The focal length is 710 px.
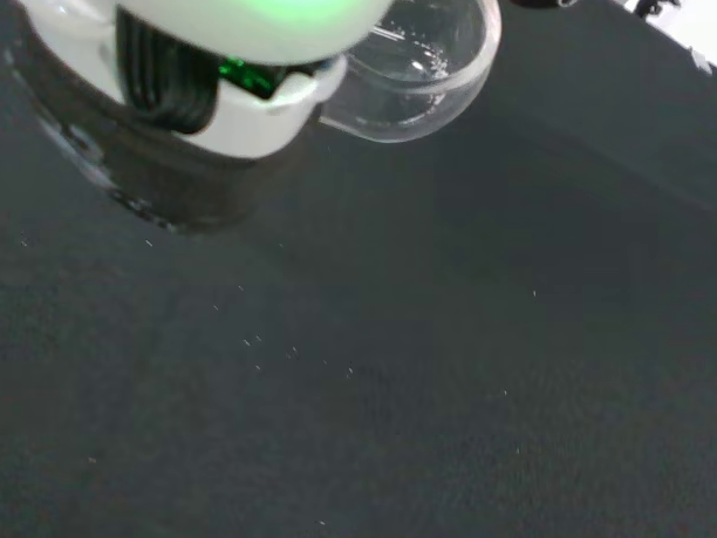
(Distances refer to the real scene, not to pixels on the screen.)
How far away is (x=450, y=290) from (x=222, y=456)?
13.4 cm

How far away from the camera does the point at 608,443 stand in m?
0.29

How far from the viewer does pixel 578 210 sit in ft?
1.34

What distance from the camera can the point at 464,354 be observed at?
0.29m

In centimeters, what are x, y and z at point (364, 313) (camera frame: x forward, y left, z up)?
(27.8, -0.3, -1.7)

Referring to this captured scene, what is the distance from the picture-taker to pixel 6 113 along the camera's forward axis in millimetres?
260

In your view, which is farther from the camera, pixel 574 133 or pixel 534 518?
pixel 574 133

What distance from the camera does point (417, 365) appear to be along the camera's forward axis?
27.2 centimetres

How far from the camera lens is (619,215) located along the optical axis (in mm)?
425

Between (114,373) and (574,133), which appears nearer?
(114,373)

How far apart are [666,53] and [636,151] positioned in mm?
238

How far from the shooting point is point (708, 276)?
0.43 m

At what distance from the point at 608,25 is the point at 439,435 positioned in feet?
1.73

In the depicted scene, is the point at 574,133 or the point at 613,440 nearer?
the point at 613,440

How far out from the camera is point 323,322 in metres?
0.27

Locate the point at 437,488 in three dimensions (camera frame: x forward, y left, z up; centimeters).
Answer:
(23.9, -2.6, -7.3)

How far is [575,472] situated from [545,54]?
1.184 ft
